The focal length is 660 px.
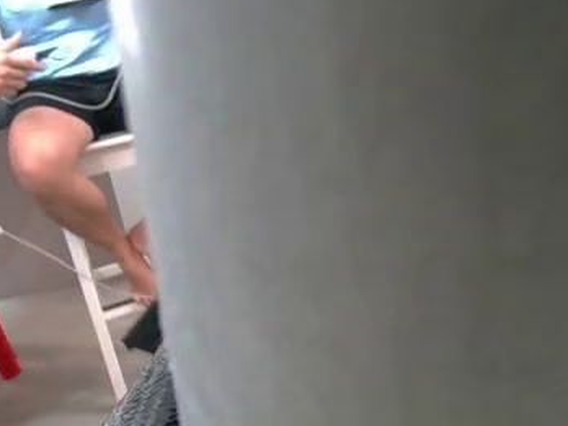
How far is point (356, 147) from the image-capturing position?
4.8 cm

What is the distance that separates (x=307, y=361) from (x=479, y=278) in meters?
0.02

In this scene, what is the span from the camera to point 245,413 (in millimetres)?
62

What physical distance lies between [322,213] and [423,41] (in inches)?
0.59

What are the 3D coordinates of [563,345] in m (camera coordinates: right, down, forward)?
(0.022, 0.010, 0.050)

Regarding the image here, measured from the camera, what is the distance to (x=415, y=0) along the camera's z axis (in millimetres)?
44

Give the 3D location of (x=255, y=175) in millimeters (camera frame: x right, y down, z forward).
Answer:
(-2, -3, 52)

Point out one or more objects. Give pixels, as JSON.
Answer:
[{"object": "seated person", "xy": [48, 20]}]

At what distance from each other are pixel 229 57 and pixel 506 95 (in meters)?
0.02

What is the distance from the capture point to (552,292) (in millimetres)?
49

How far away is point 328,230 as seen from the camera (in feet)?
0.17

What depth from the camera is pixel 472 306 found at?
5.0 cm

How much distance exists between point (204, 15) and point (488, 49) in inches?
0.83

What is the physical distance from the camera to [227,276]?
0.189ft

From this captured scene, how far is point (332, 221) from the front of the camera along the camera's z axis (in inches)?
2.01
